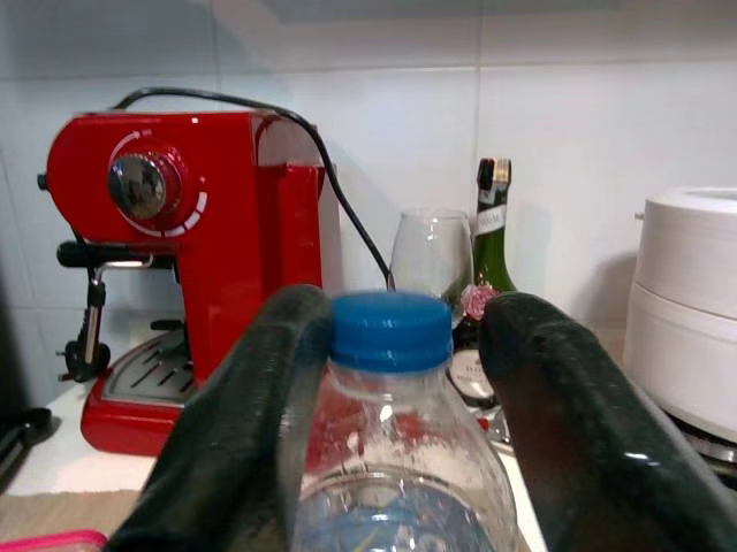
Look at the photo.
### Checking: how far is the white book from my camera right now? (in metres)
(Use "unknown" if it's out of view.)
unknown

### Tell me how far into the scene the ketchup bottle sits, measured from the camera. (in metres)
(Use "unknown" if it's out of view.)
unknown

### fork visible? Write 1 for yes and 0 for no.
0

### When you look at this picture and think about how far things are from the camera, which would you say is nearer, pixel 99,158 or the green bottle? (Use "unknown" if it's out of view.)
pixel 99,158

